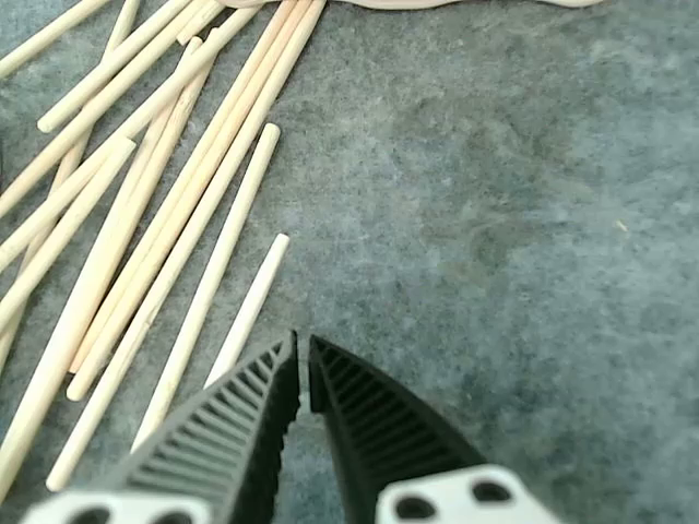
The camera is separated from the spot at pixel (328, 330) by 14.7 cm.
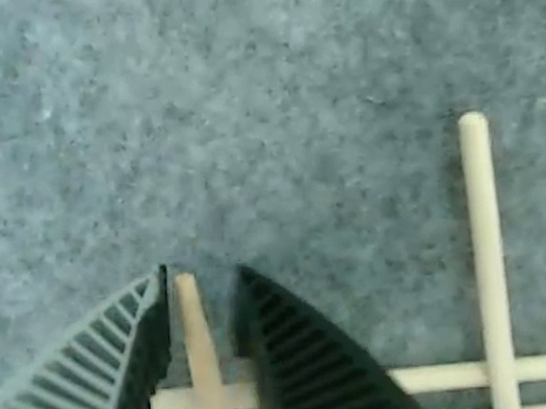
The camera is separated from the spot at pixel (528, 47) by 14.3 cm.
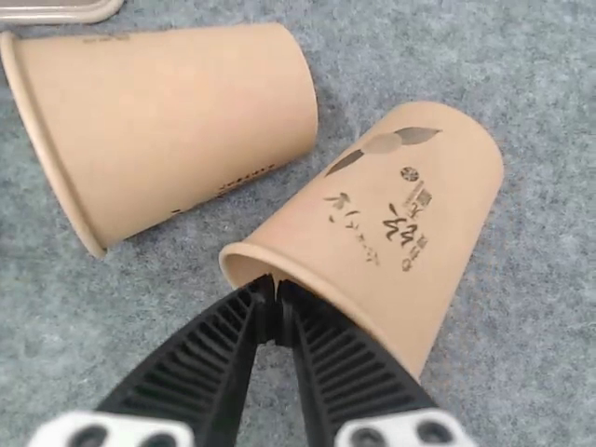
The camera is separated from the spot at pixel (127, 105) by 12.0 cm.
